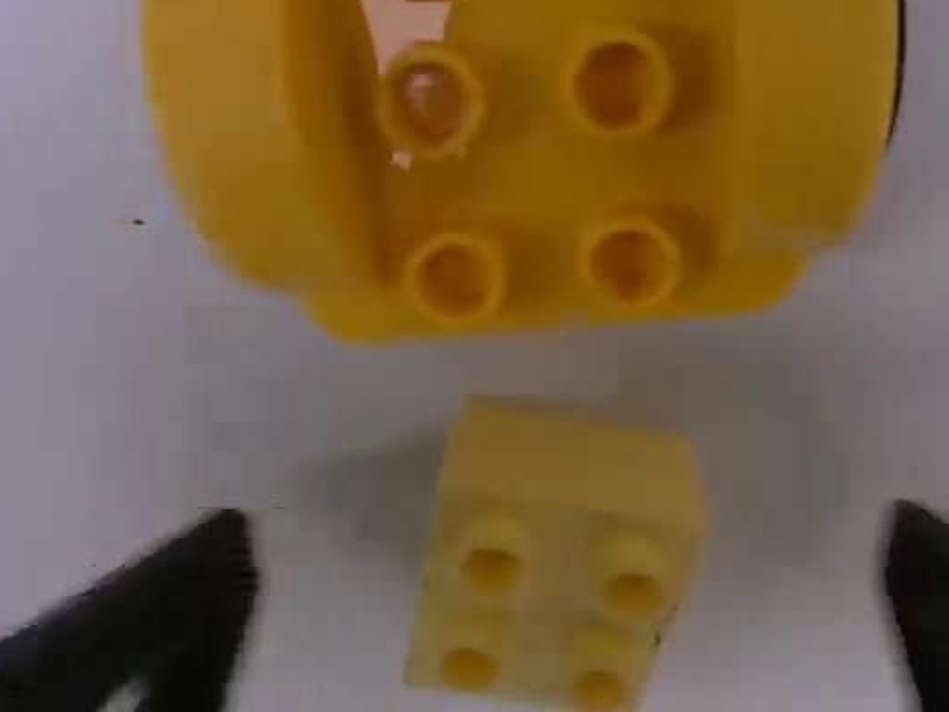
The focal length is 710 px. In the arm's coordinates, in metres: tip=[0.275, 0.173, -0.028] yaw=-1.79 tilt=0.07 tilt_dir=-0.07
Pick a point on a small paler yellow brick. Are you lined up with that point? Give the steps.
Small paler yellow brick: at (556, 549)
Where the gripper would land: (567, 546)
Error right in the image: about -0.001 m
Error up in the image: about 0.008 m
Image right, in the arm's axes = (cos(yaw), sin(yaw)) = (cos(-1.79), sin(-1.79)) = (-0.217, -0.976)
Image up, in the arm's axes = (-sin(yaw), cos(yaw)) = (0.976, -0.217)
Move = error right * image right + error up * image up = -0.001 * (-0.217, -0.976) + 0.008 * (0.976, -0.217) = (0.008, -0.001) m
Target = tip + move = (0.275, 0.173) + (0.008, -0.001) = (0.283, 0.172) m
Length of the move = sqrt(0.008^2 + (-0.001)^2) = 0.008 m
Lined up (within 0.02 m)? 0.008 < 0.02, so yes
